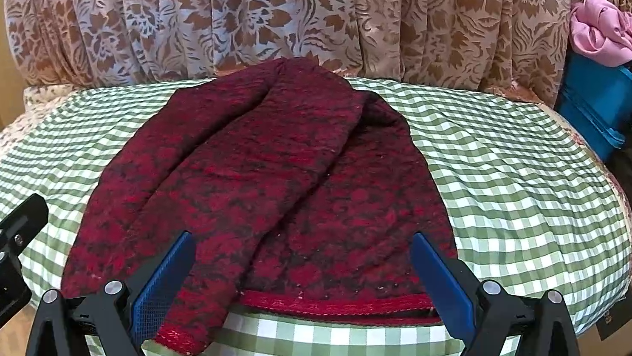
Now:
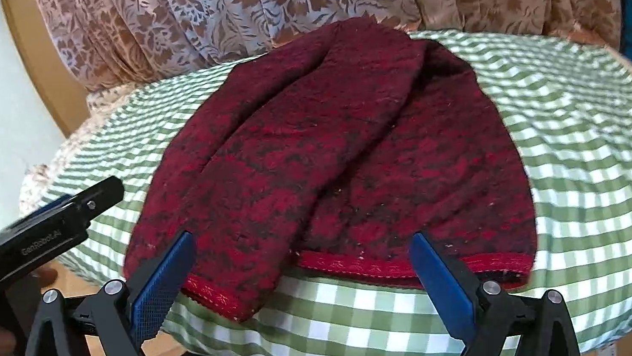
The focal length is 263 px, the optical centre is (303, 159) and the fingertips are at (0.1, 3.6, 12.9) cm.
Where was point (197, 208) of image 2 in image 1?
[143, 243]
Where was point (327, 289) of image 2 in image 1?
[268, 324]
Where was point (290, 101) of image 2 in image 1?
[232, 140]
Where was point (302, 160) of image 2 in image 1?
[245, 205]
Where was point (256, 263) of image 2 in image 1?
[205, 303]
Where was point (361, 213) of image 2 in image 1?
[299, 257]
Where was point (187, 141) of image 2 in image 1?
[129, 168]
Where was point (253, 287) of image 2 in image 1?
[203, 324]
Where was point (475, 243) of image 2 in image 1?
[403, 286]
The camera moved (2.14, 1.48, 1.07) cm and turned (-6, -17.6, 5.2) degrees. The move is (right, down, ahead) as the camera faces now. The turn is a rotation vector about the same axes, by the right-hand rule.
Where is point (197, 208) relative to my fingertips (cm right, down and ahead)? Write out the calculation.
In image 1: (143, 243)
Lens distortion: too large to triangulate
Depth: about 18.4 cm
Right of the camera: about -8.0 cm
Down from the camera: about 3.6 cm
Offset = (right, down, depth) - fingertips = (-8.0, 3.6, 18.4) - (0.1, 3.6, 12.9) = (-8.1, 0.0, 5.5) cm
Between the fingers? no
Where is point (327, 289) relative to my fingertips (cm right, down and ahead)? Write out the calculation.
In image 1: (268, 324)
Lens distortion: too large to triangulate
Depth: about 17.3 cm
Right of the camera: about 1.7 cm
Down from the camera: about 9.3 cm
Offset = (right, down, depth) - fingertips = (1.7, 9.3, 17.3) - (0.1, 3.6, 12.9) = (1.6, 5.7, 4.4) cm
Between the fingers? no
